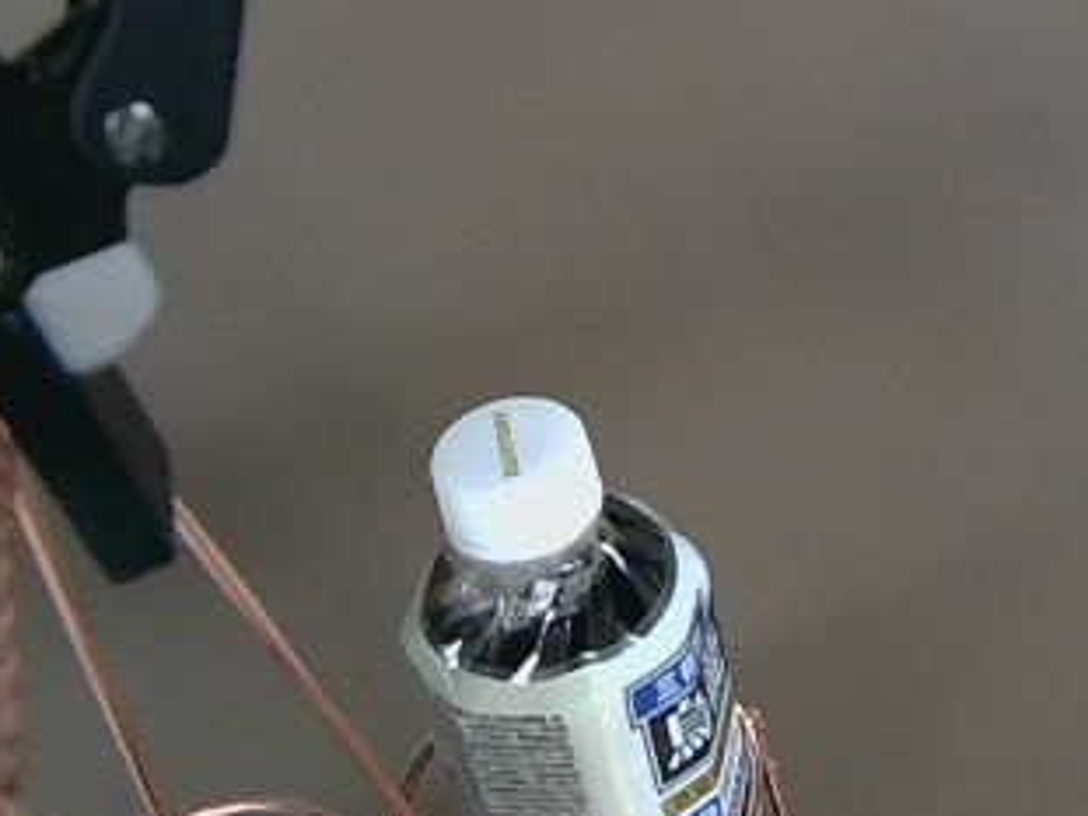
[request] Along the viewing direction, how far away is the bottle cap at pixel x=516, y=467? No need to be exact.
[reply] 12 inches
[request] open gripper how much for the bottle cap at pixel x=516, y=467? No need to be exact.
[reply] 1 inch
